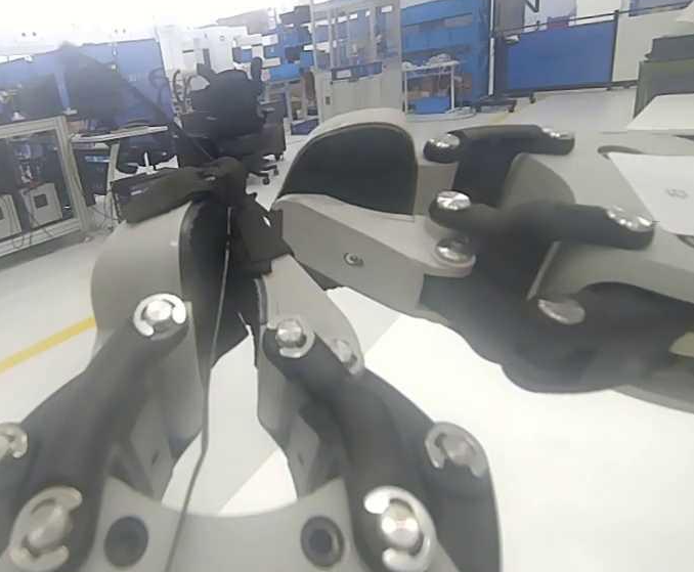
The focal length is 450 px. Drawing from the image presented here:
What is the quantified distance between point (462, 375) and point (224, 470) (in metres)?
0.966

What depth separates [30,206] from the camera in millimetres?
2602

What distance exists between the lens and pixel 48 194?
2706 millimetres

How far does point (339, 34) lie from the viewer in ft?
20.824

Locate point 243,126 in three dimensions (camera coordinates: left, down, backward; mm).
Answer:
(1037, -1596, -4230)

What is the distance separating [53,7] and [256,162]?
6.917m

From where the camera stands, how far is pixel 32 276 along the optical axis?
2499 millimetres

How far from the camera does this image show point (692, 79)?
272.4 cm

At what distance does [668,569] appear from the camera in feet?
1.415

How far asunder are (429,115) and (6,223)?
5.833 metres

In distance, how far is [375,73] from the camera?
20.270ft

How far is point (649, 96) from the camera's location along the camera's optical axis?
2.923m

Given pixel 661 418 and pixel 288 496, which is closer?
pixel 288 496

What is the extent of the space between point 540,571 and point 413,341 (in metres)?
0.305

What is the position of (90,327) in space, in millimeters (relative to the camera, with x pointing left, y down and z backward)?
(1206, 200, -1967)

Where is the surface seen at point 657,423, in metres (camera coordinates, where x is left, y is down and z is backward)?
(-0.287, 0.123, -0.566)

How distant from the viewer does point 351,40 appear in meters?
6.201

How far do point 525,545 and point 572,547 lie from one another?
1.30 inches

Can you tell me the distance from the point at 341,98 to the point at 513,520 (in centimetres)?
643.7
